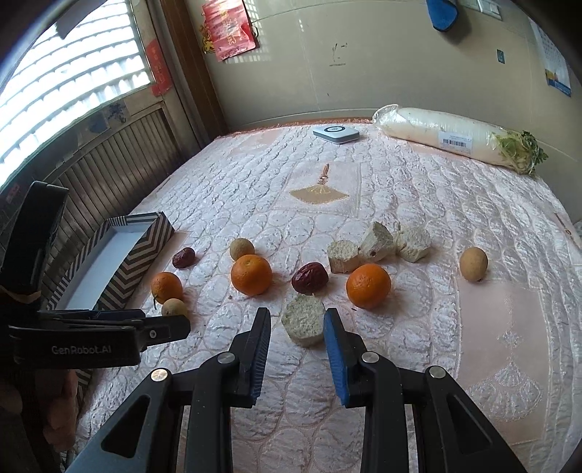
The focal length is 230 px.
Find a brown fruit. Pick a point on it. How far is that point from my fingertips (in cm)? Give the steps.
Where the fingertips would meet: at (294, 320), depth ~ 12.9 cm
Brown fruit: at (310, 278), depth ~ 16.8 cm
Forward = object depth - fingertip depth = 16.8 - 12.9 = 3.9 cm
Right of the fingertips ~ 1.2 cm
Down from the fingertips ~ -2.2 cm
Straight-line distance = sqrt(forward**2 + right**2 + down**2) = sqrt(3.9**2 + 1.2**2 + (-2.2)**2) = 4.6 cm
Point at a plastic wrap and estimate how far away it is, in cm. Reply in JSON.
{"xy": [461, 135], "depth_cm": 23.8}
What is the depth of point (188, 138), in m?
0.651
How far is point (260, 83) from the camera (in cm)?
59.9
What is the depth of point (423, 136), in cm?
29.0
